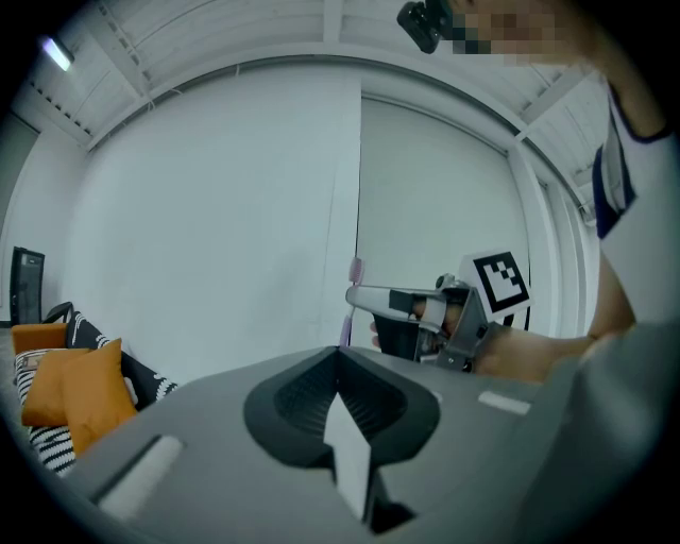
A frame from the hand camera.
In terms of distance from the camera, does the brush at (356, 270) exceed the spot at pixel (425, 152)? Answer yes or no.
No
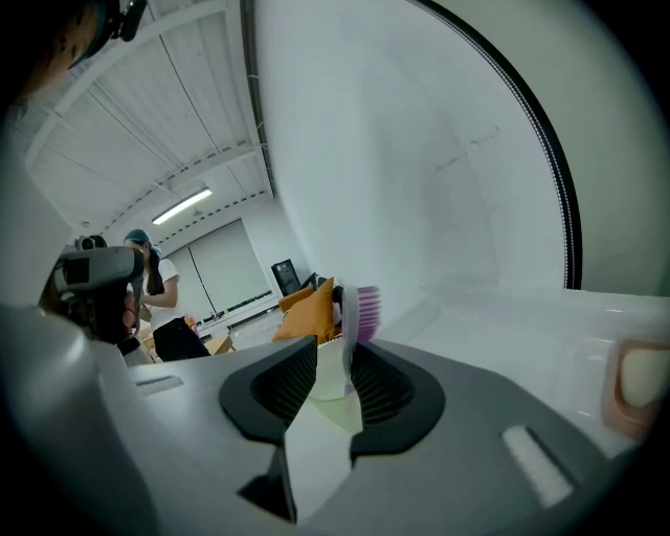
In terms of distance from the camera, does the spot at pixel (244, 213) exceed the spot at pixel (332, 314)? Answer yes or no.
Yes
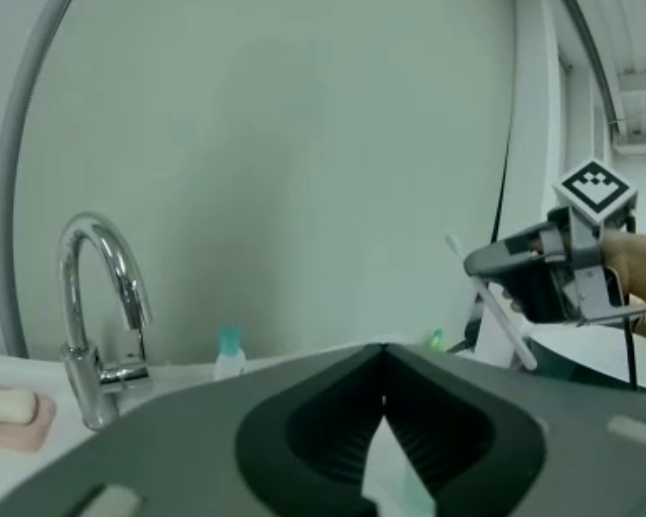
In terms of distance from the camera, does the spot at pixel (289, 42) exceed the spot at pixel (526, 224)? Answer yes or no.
No
